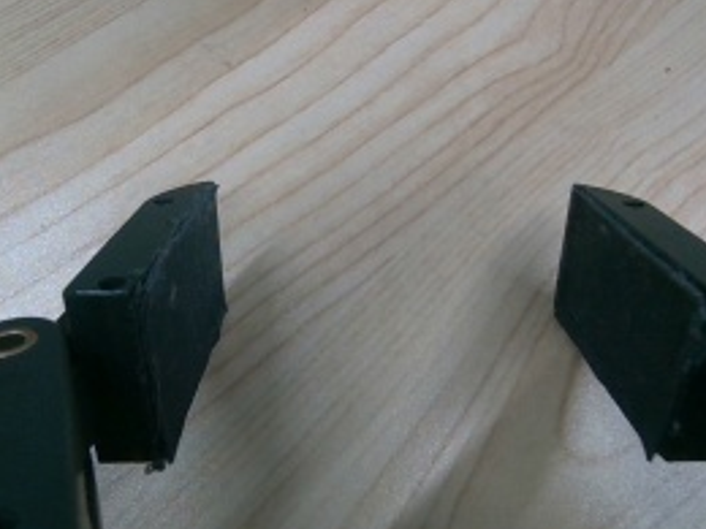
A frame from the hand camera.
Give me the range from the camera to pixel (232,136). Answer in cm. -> 12.3 cm
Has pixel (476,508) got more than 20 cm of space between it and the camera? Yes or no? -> no
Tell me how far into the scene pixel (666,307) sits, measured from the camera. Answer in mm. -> 71 mm
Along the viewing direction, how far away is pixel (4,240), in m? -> 0.113 m
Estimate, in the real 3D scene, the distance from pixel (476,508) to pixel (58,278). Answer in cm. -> 8.5 cm
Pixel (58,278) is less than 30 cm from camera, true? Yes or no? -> yes
